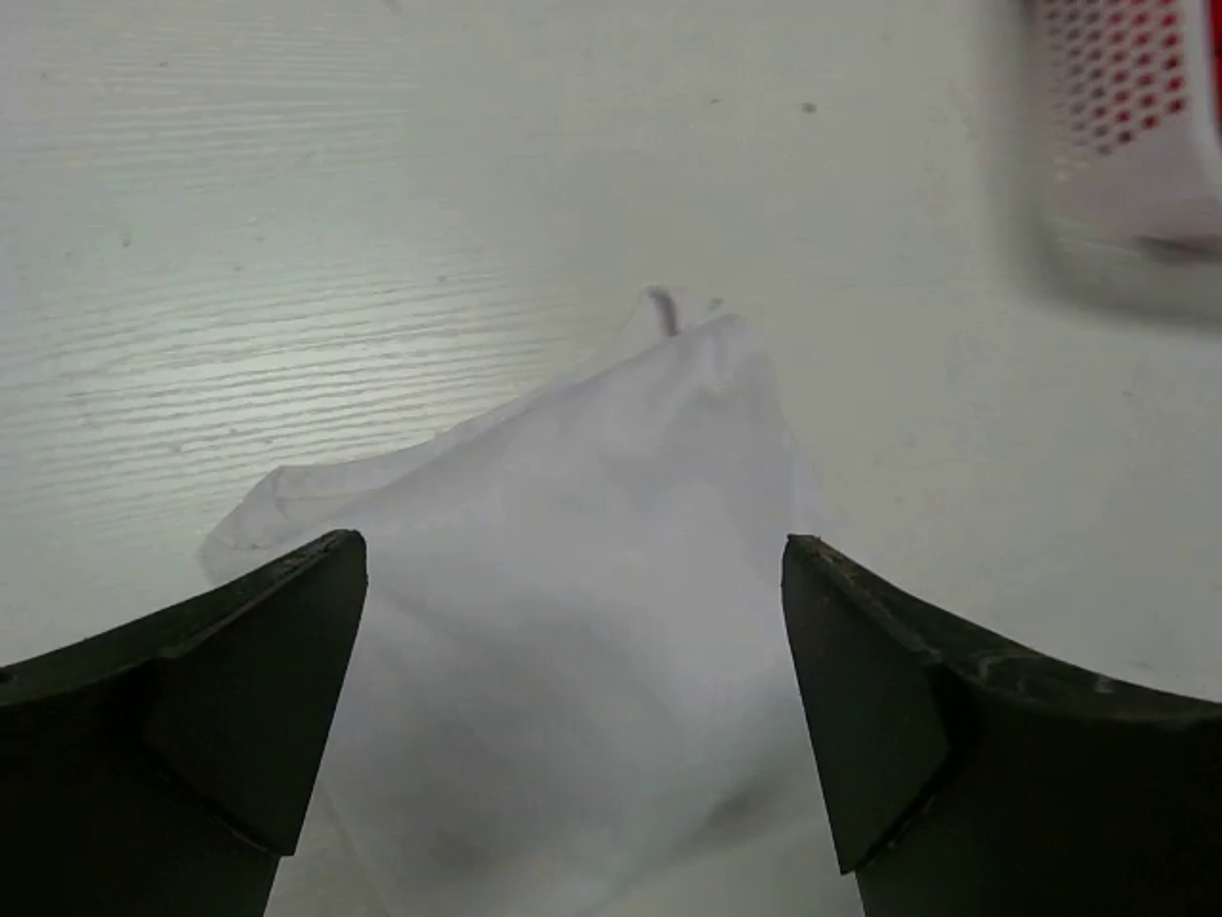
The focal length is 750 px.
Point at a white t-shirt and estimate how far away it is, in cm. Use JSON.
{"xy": [573, 650], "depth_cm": 30.3}
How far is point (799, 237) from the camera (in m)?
0.36
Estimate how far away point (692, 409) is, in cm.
33.2
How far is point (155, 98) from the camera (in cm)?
26.1
